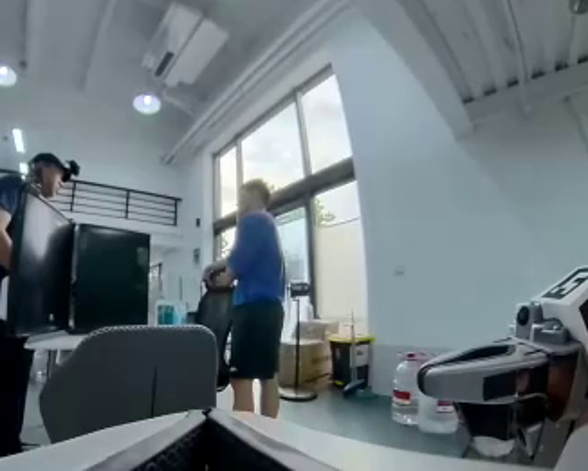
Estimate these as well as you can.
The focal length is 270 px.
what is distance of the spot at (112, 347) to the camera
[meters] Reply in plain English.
Roughly 0.39 m from the viewpoint.
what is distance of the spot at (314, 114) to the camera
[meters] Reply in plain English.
Roughly 4.33 m from the viewpoint.
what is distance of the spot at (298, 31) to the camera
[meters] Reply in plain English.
Roughly 3.81 m from the viewpoint.
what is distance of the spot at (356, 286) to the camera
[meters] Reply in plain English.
Roughly 3.46 m from the viewpoint.
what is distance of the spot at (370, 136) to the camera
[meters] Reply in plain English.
Roughly 3.27 m from the viewpoint.
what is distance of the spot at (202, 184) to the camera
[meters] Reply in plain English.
Roughly 5.69 m from the viewpoint.
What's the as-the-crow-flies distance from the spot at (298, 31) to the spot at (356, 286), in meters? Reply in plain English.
It comes to 3.69 m.
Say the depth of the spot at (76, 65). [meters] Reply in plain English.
I'd say 4.07 m.
